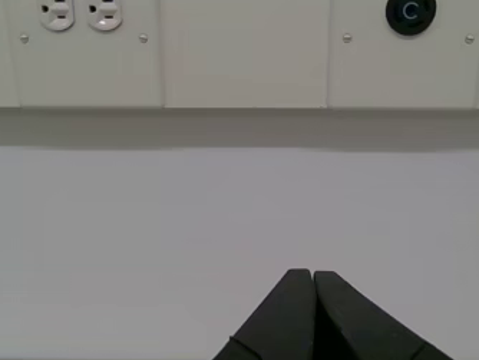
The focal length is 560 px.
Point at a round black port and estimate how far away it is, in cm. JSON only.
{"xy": [410, 6], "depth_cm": 44.2}
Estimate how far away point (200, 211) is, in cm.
55.9
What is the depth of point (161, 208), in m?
0.558
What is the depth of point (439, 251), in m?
0.574
